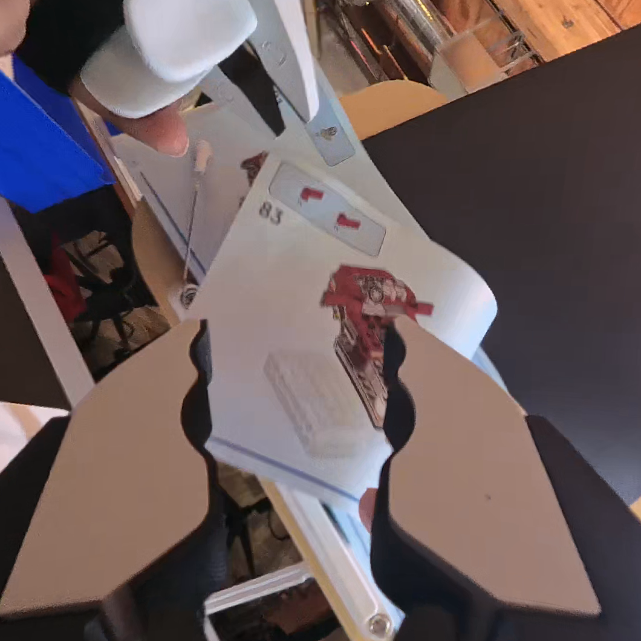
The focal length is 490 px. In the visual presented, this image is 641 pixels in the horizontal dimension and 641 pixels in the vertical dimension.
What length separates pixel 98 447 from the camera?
82 millimetres

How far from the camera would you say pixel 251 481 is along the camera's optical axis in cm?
334.9

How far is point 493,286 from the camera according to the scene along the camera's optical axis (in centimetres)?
31.5

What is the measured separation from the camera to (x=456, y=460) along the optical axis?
3.22 inches

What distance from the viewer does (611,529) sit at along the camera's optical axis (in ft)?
0.23

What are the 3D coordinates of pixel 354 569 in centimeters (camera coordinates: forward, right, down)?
(23.2, 1.6, 12.4)

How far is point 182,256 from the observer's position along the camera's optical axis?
0.834 feet

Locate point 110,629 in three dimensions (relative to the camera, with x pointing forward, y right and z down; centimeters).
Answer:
(5.9, -2.7, 4.0)

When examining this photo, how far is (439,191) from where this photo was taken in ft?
1.05

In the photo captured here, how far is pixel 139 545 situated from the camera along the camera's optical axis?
65 millimetres

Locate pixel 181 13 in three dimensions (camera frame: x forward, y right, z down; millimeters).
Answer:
(144, -40, -86)

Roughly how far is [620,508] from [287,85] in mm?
163

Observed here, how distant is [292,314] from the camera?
0.687 feet
